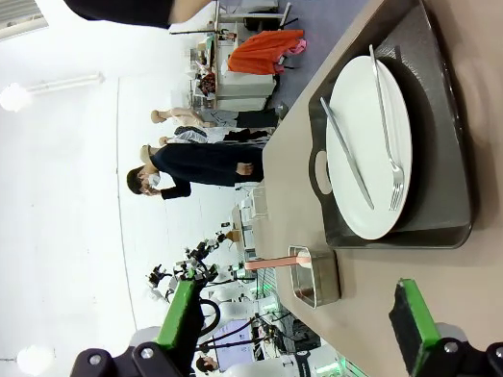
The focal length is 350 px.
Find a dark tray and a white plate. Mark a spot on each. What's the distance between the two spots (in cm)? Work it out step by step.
Dark tray: at (436, 218), depth ~ 37.4 cm
White plate: at (355, 104), depth ~ 51.0 cm
Difference across the image ~ 18.0 cm
Depth difference = 51.0 - 37.4 = 13.6 cm
Straight-line distance = sqrt(difference across the image**2 + depth difference**2) = sqrt(18.0**2 + 13.6**2) = 22.6 cm
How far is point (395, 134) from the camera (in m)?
0.405
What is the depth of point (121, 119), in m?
4.101
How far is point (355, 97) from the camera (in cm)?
50.6
